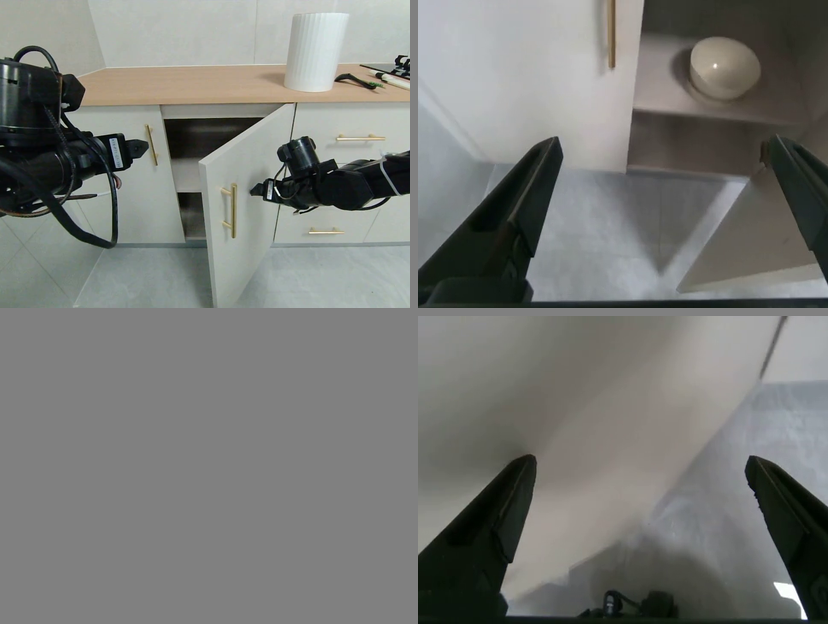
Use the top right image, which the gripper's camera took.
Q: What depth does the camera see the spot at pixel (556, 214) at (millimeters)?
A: About 890 mm.
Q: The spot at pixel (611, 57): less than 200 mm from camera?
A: No.
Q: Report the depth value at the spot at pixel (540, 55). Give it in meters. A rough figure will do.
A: About 0.45 m.
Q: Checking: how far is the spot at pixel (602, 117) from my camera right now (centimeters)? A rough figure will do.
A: About 59 cm.
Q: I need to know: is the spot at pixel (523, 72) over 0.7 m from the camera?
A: No.
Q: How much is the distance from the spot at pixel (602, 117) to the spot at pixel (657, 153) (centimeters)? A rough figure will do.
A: About 37 cm.
